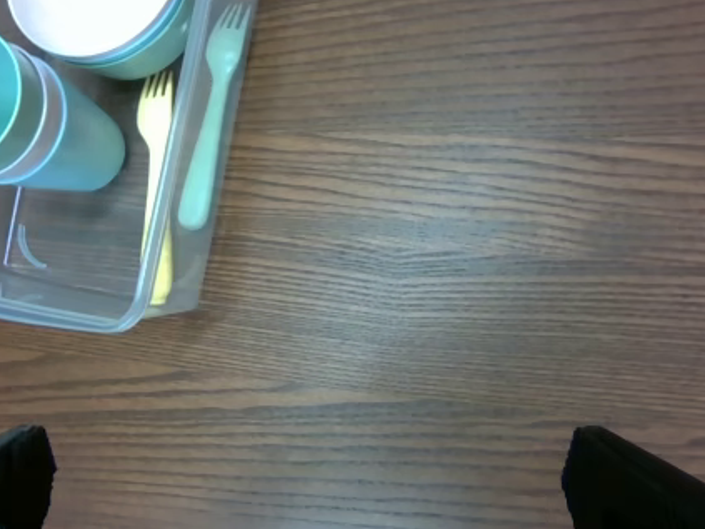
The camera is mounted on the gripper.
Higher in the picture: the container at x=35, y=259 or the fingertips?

the container at x=35, y=259

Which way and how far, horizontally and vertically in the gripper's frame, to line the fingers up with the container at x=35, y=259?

left by 196 mm / down by 93 mm

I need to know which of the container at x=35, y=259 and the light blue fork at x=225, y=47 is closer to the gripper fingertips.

light blue fork

